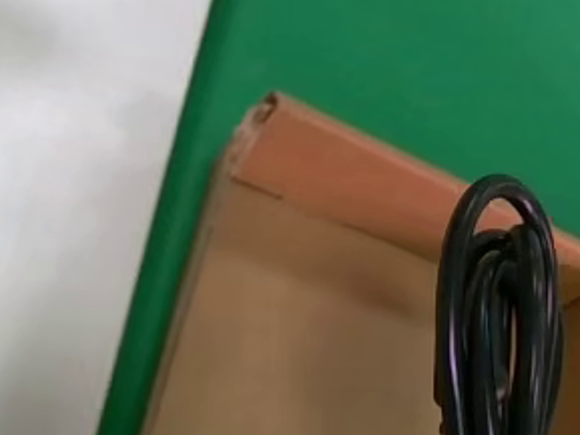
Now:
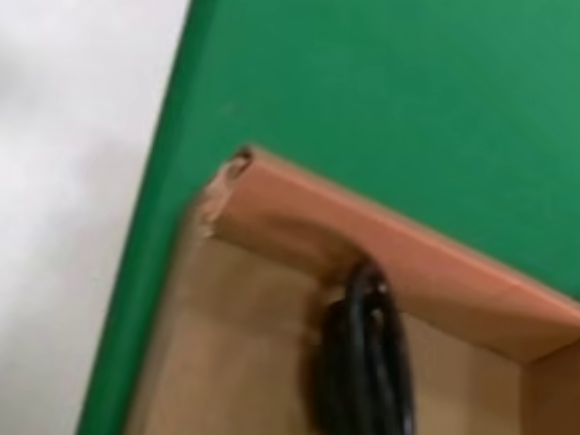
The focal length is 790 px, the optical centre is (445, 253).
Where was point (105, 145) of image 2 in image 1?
[142, 97]
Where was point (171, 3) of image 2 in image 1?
out of view
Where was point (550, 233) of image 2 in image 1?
[576, 189]
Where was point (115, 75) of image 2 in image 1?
[151, 32]
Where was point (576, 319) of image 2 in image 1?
out of view
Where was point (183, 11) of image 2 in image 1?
out of view
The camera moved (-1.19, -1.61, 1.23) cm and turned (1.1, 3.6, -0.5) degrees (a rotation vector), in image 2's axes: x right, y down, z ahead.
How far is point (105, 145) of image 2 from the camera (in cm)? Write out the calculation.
Same point in image 1: (142, 97)
Lens distortion: small
Corrected for the turn = (142, 97) rotated by (-1.1, -3.6, 0.5) degrees = (86, 106)
Parallax in y = 106 - 145 = -39 px
Pixels from centre = 106 - 253 = -147 px
Depth = (focal length * move down - pixels from centre * move ahead) / parallax = (790 * (-1.61) - (-147) * 1.23) / (-39) = (-1271.9 - (-180.81)) / (-39) = -1091.09 / (-39) = 28.0 cm
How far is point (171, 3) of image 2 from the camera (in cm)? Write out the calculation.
Same point in image 1: out of view, so can't triangulate
Depth by eye: about 31.4 cm
